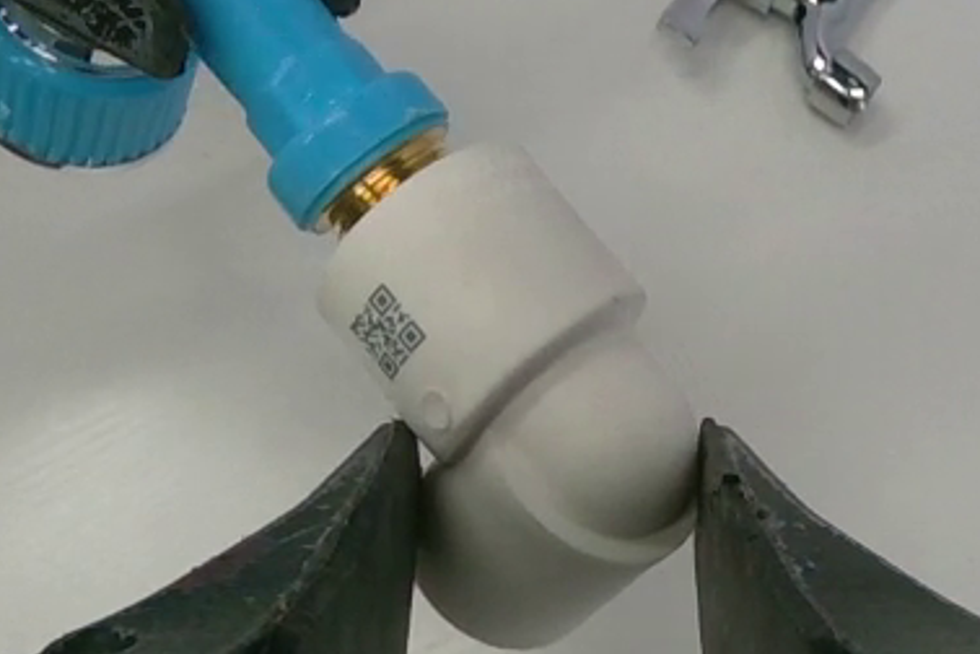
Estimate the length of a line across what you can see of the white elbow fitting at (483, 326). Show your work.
Actual size ≈ 6.5 cm
Opposite edges: (417, 171), (601, 603)
Size in pixels = √((601 - 417)² + (603 - 171)²) = 470 px
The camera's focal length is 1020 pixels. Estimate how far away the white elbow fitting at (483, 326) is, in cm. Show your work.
Depth = focal length · actual size / size in pixels = 1020 · 6.5 / 470 = 14.1 cm
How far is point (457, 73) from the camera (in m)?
0.373
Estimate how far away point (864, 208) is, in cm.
35.6
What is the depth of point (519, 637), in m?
0.151
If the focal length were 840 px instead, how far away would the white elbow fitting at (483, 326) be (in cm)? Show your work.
Depth = focal length · actual size / size in pixels = 840 · 6.5 / 470 = 11.6 cm
